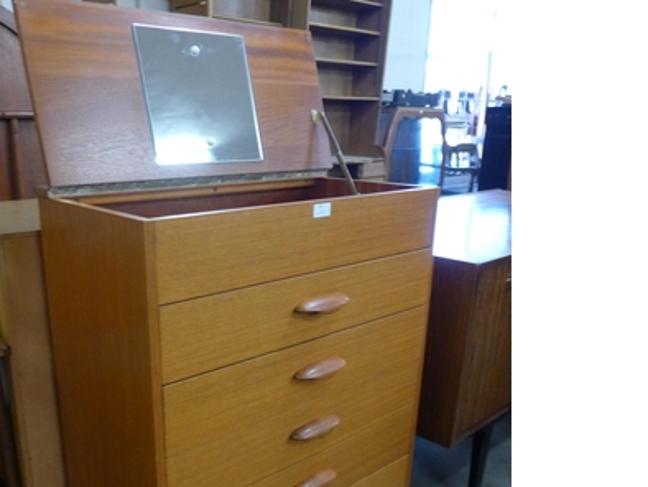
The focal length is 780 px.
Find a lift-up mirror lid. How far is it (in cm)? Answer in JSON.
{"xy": [168, 97], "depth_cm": 177.0}
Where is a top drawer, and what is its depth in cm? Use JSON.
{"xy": [280, 232], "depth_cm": 152.9}
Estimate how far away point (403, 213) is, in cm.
175.2
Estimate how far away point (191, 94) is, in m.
1.804
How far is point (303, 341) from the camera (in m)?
1.670
